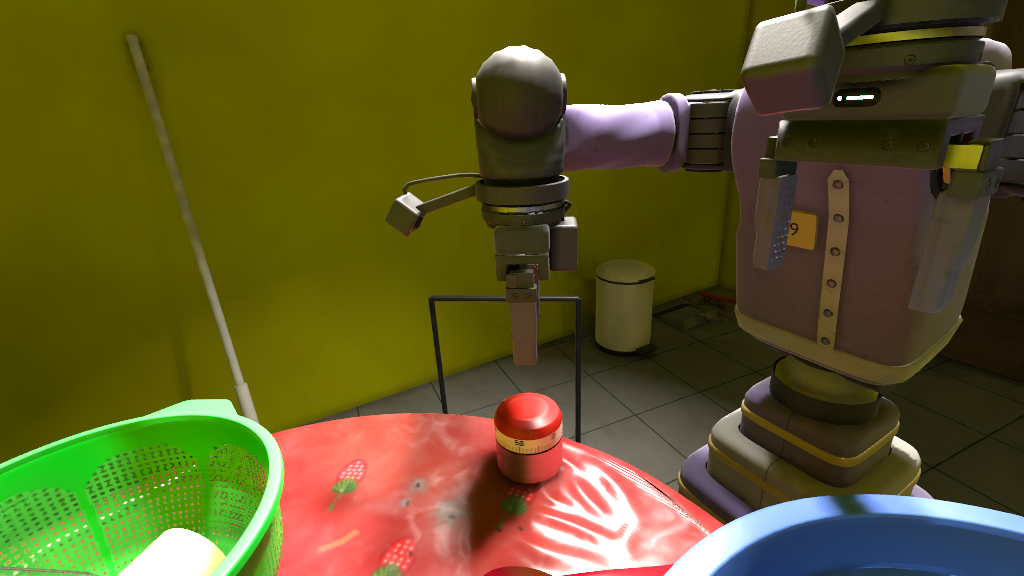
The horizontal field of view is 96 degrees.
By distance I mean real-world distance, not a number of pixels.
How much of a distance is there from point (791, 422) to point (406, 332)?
1.425 m

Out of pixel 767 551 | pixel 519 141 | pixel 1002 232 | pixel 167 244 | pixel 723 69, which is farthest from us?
pixel 723 69

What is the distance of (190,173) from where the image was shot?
1.299m

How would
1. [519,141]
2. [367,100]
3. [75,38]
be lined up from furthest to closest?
[367,100]
[75,38]
[519,141]

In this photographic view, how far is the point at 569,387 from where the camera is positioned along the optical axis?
1816 millimetres

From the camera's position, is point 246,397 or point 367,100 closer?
point 246,397

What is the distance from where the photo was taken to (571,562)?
33.7cm

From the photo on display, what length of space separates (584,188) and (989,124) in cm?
169.8

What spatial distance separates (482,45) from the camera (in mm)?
1615

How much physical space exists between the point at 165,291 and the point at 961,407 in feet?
8.527

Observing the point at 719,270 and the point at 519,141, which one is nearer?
the point at 519,141

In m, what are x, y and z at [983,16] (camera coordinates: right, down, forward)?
(0.179, -0.103, 0.175)

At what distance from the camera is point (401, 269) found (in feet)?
5.580

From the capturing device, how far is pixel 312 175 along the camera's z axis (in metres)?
1.459

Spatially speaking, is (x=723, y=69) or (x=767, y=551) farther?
(x=723, y=69)

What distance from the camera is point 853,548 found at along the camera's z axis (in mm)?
221

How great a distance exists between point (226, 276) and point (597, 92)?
5.051 feet

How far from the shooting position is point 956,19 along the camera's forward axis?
0.581ft

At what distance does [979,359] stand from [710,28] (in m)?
1.757

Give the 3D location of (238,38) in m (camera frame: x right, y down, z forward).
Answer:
(-0.751, -0.685, 1.267)

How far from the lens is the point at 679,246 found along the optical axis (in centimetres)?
246.3

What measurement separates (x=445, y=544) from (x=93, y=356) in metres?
1.477

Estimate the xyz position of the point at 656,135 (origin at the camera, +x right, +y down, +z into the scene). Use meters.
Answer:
(0.171, -0.180, 0.544)
